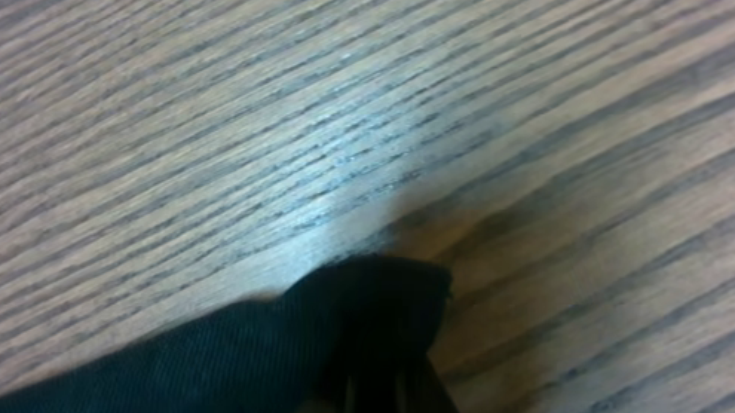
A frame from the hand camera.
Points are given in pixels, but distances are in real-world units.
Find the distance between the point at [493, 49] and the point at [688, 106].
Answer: 4.1 centimeters
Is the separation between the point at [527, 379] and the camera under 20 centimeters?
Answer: yep
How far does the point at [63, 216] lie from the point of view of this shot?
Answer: 10.9 centimeters
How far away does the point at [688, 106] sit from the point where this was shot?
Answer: 9.6 centimeters
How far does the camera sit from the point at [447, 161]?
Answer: 10.1 centimeters
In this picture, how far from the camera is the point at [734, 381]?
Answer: 9.3 centimeters
